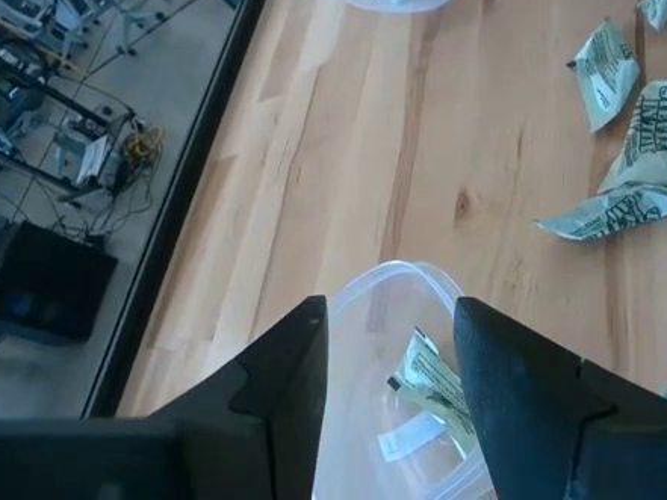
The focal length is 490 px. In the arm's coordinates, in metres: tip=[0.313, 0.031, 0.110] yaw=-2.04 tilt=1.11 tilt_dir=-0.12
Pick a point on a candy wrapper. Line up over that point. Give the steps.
Candy wrapper: pixel (604, 64)
Going straight down, the gripper lands at: (548, 431)
Gap right in the image: about 0.069 m
Gap up in the image: about 0.146 m
Image right, in the arm's axes = (cos(yaw), sin(yaw)) = (cos(-2.04), sin(-2.04)) = (-0.452, -0.892)
Image up, in the arm's axes = (-sin(yaw), cos(yaw)) = (0.892, -0.452)
Move = gap right * image right + gap up * image up = 0.069 * (-0.452, -0.892) + 0.146 * (0.892, -0.452) = (0.099, -0.128) m
Target = tip + move = (0.313, 0.031) + (0.099, -0.128) = (0.412, -0.097) m
Distance to move = sqrt(0.099^2 + (-0.128)^2) = 0.162 m
Already lined up (within 0.02 m)? 0.162 >= 0.02, so no
